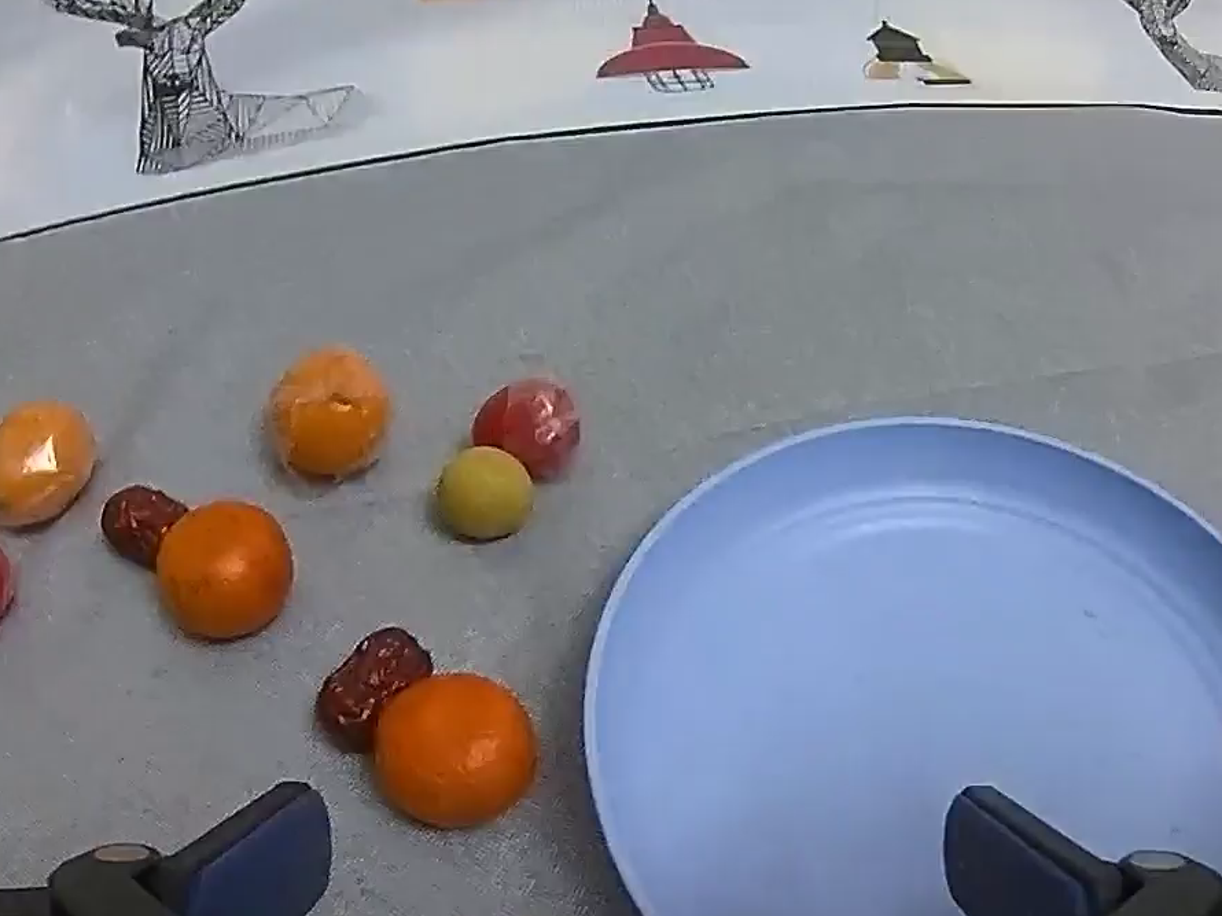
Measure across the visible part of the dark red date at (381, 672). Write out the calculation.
Real size: about 3.2 cm
Edges: (329, 736), (412, 635)
Size in pixels = sqrt((412 - 329)^2 + (736 - 635)^2) = 131 px
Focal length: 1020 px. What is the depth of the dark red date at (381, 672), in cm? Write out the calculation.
Distance from the camera = focal length * real size / size in pixels = 1020 * 3.2 / 131 = 24.9 cm
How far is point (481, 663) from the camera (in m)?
0.265
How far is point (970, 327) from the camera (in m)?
0.362
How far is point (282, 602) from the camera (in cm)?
26.2
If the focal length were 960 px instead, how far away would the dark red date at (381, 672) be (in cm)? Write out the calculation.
Distance from the camera = focal length * real size / size in pixels = 960 * 3.2 / 131 = 23.5 cm
